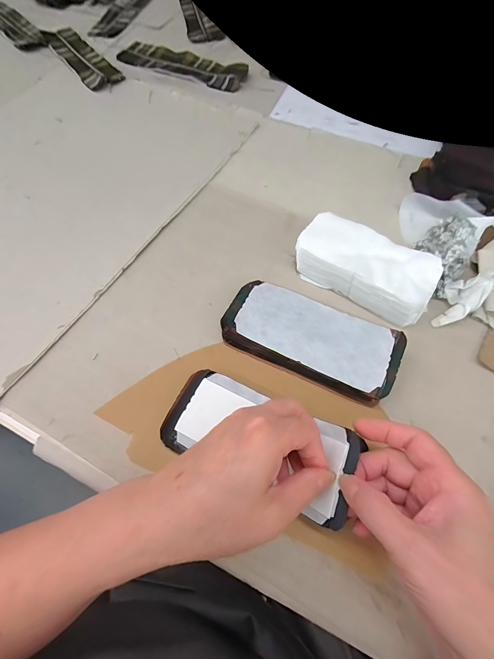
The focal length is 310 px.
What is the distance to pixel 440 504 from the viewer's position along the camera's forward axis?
0.597 ft

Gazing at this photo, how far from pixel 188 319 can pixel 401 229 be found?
0.29m

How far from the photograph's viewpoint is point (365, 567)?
0.23 meters

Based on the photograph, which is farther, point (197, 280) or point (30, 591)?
point (197, 280)

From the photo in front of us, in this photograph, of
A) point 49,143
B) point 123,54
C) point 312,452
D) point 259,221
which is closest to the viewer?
point 312,452

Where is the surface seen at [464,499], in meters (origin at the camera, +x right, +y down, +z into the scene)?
(0.125, 0.097, 0.176)

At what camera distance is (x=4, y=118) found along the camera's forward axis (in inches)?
19.01

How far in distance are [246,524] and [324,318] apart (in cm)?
20.2

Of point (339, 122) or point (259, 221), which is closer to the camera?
point (259, 221)

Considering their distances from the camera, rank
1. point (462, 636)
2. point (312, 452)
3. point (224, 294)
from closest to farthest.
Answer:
1. point (462, 636)
2. point (312, 452)
3. point (224, 294)

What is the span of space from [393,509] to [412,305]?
192 millimetres

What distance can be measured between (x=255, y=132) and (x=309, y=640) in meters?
0.66

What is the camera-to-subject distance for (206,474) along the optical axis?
0.557 feet

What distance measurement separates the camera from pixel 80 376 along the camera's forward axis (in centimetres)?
30.2

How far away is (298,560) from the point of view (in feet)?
0.78

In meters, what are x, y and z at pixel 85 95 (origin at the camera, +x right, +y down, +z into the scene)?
(-0.277, -0.402, 0.528)

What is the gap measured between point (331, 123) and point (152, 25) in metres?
0.47

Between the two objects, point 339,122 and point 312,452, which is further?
point 339,122

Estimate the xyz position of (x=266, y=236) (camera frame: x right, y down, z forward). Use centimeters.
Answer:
(2.5, -11.8, 38.8)

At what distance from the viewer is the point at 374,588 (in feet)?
0.75

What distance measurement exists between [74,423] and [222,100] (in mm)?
548

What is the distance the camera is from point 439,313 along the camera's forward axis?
0.33 meters

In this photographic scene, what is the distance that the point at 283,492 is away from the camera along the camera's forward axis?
0.18 m
